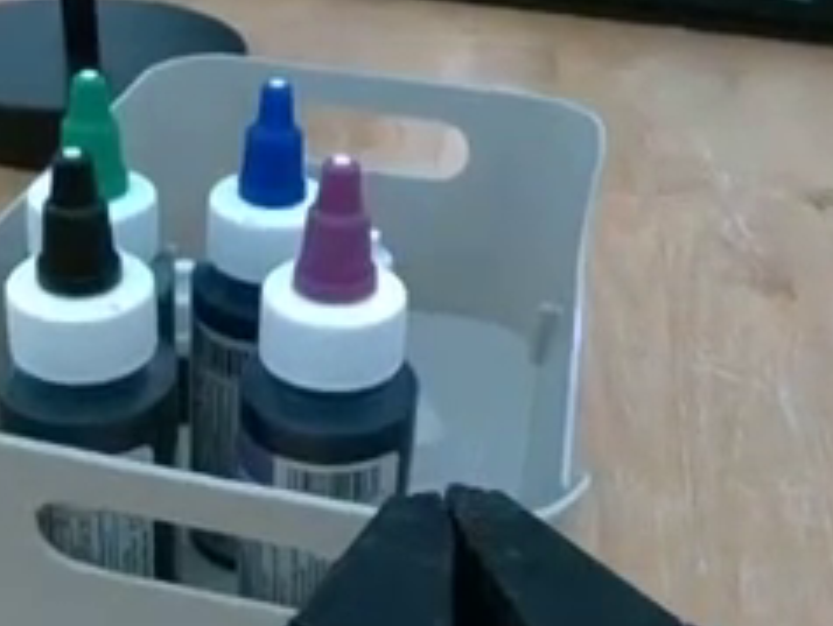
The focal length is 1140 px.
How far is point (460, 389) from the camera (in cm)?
35.0
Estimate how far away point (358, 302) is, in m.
0.20
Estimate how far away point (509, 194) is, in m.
0.35
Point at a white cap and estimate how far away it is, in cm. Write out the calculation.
Pixel: (85, 340)
Opposite edges: (9, 325), (156, 315)
Size in pixels = √((156 − 9)² + (325 − 315)²) = 147 px
Real size ≈ 2.6 cm
Depth = focal length × real size / size in pixels = 1140 × 2.6 / 147 = 20.2 cm
